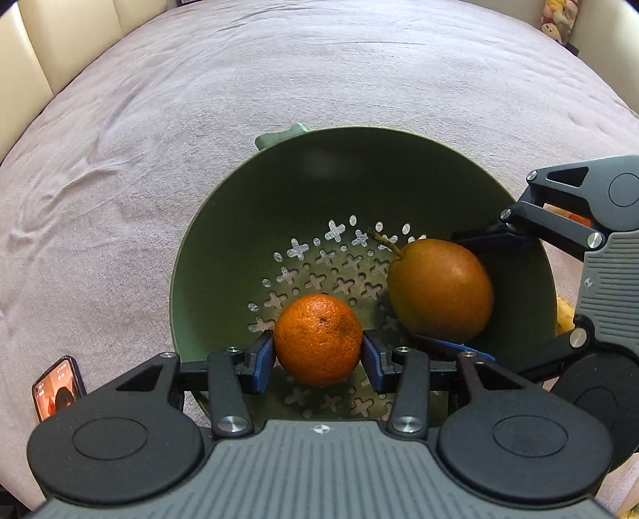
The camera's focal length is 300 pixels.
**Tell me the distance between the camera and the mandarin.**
about 12.7 cm

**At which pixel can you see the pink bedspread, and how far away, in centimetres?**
200,120, 32.5 cm

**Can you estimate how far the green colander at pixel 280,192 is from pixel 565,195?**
about 16.5 cm

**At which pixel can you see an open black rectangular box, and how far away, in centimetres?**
The camera can't see the open black rectangular box from here.

